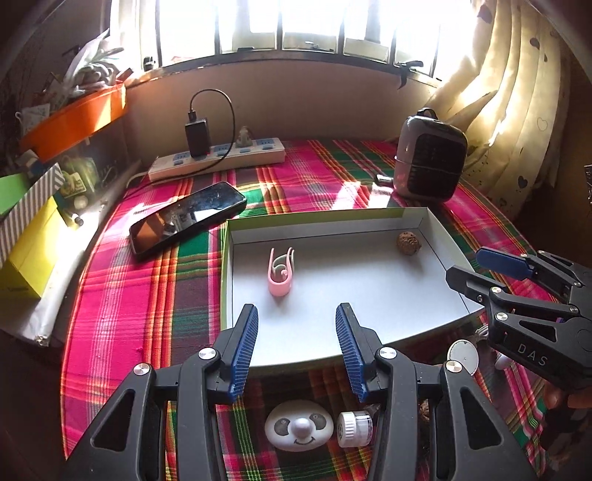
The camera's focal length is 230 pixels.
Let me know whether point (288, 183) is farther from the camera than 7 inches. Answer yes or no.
yes
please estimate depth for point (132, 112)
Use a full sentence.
Measured from the camera, point (132, 112) is 0.362 metres away.
